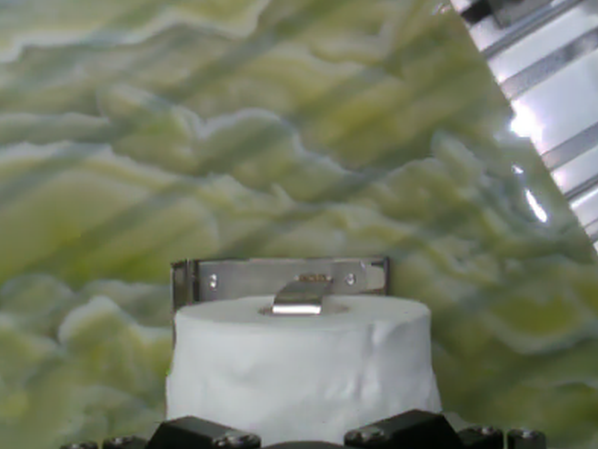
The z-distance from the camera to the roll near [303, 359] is 215mm.
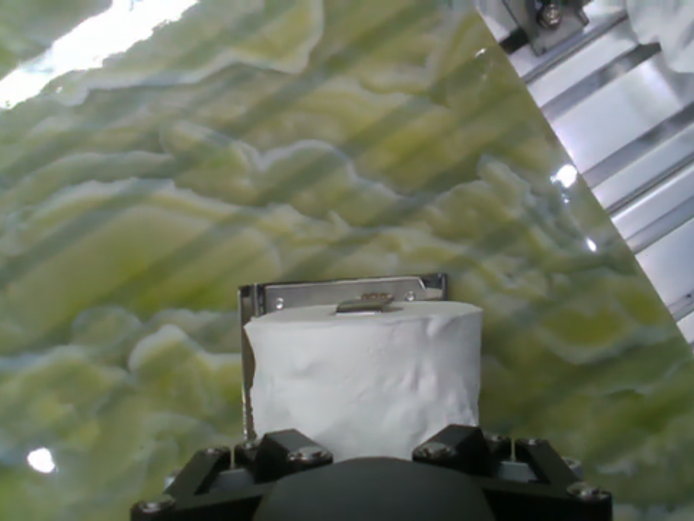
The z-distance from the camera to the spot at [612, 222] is 322mm.
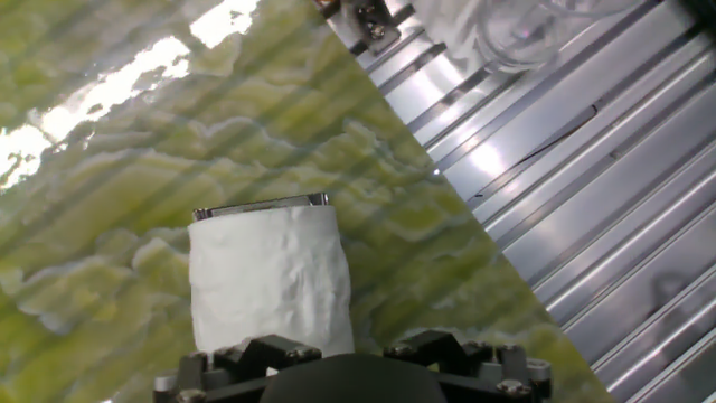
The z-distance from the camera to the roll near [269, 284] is 286mm.
